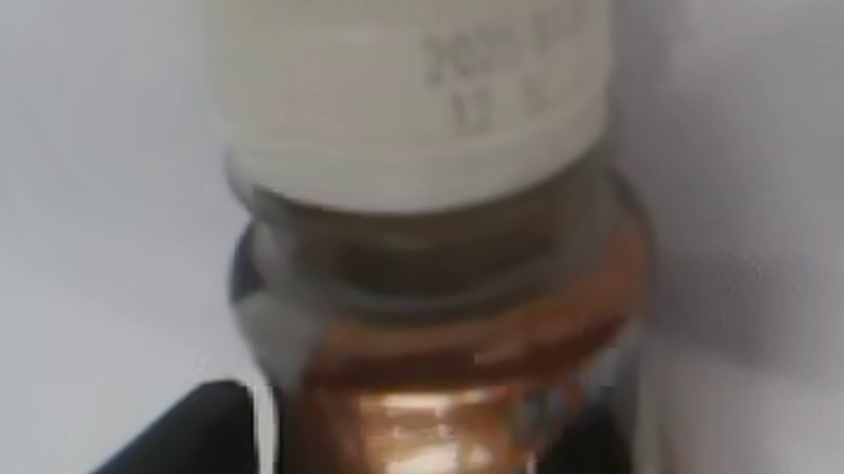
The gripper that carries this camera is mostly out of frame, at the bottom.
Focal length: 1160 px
The sideways and vertical offset from the gripper's axis to the coffee @ column 444, row 413 is 1.1 centimeters left and 1.8 centimeters up.
